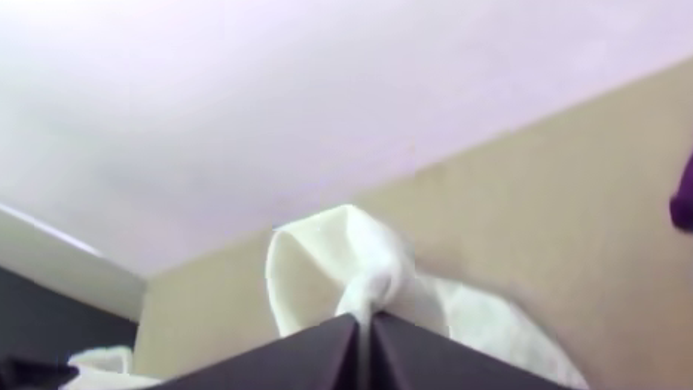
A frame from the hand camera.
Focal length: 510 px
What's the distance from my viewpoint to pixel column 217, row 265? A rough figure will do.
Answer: The depth of pixel column 217, row 265 is 71 centimeters.
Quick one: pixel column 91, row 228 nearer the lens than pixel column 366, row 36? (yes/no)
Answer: no
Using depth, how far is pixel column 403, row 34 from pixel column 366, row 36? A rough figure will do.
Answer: The distance of pixel column 403, row 34 from pixel column 366, row 36 is about 4 centimeters.
